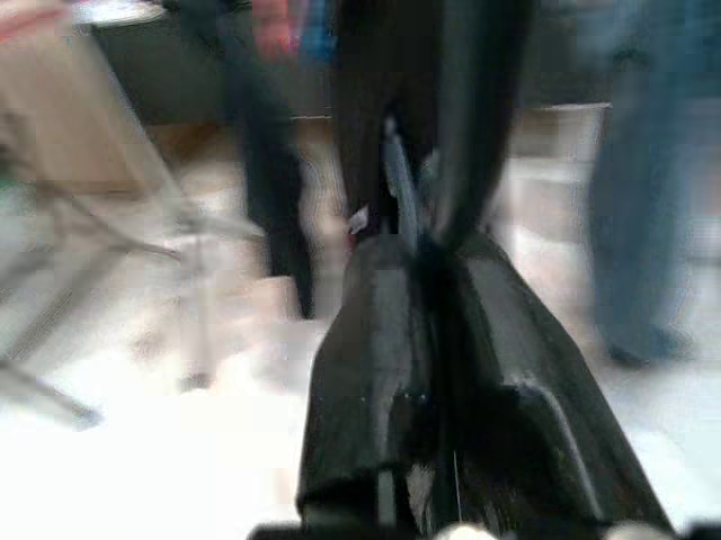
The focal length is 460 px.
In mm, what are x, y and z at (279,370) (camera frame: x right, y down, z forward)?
(-172, 223, 940)

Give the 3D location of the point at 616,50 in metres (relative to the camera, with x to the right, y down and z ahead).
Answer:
(0.272, -0.229, 0.482)

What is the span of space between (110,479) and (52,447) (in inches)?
6.50

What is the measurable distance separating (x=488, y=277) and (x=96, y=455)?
40.67 inches

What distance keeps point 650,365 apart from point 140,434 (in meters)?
0.970

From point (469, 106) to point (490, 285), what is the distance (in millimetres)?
27

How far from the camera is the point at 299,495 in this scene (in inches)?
2.45

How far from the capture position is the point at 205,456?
836mm

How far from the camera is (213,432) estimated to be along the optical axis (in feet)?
2.849

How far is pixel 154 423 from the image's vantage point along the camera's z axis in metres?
0.901

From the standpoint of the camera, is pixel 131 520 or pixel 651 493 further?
pixel 131 520

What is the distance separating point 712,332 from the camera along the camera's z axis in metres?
0.816

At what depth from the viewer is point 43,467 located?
2.811ft

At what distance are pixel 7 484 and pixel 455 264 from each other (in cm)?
110.1

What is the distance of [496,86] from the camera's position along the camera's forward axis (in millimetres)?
64

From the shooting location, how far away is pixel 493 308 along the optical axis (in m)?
0.062

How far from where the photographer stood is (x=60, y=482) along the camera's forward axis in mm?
831

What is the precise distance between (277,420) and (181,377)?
0.261 meters

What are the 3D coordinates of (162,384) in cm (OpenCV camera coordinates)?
(-43.2, 26.1, 97.3)
